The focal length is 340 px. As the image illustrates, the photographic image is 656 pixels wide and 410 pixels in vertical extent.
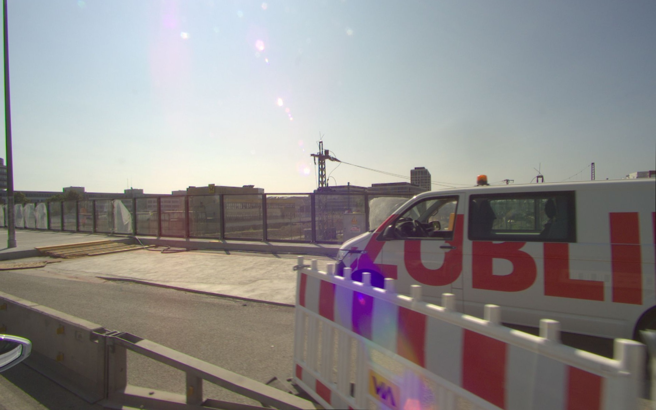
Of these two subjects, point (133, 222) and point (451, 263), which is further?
point (133, 222)

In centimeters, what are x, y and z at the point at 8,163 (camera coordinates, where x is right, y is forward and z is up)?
(-1226, 1286, 175)

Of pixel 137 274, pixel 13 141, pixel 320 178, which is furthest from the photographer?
pixel 320 178

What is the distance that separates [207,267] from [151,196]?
28.1 feet

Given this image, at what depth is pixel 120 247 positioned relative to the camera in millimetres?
13249

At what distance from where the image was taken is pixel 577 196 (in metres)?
3.73

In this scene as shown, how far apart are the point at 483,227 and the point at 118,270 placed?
9259mm

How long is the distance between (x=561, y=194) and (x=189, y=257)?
1052cm

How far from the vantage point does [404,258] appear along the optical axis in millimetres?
4729

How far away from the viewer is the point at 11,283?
7180mm

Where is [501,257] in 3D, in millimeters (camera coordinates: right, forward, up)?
(2095, 4072, -540)

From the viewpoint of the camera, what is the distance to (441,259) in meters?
4.44

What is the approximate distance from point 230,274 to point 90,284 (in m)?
2.94

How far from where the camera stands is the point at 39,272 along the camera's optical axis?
9.01 m

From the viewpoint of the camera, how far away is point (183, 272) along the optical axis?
29.4 feet

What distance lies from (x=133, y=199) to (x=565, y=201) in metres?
17.8

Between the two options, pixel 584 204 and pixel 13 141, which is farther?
pixel 13 141

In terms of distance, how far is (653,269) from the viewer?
333 centimetres

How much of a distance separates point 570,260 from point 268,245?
986 cm

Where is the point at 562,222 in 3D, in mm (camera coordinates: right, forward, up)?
(2765, 3967, -127)

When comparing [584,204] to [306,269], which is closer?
[584,204]

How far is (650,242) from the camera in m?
3.40

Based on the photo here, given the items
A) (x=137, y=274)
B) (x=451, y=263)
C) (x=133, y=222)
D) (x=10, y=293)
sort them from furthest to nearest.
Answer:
(x=133, y=222) → (x=137, y=274) → (x=10, y=293) → (x=451, y=263)
